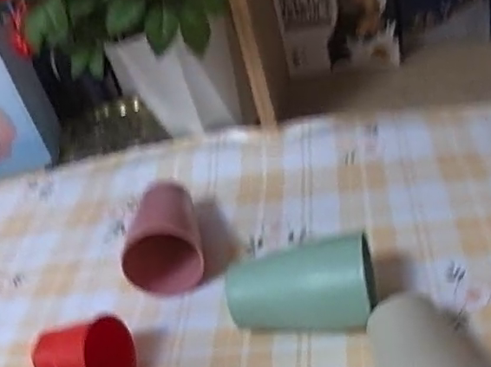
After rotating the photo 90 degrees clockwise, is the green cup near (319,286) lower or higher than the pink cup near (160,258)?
Lower
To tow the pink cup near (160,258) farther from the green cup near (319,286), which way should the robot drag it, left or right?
Left
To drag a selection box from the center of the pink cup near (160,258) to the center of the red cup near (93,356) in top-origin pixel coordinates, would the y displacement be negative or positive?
Positive
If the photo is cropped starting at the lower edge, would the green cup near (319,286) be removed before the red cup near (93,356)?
No
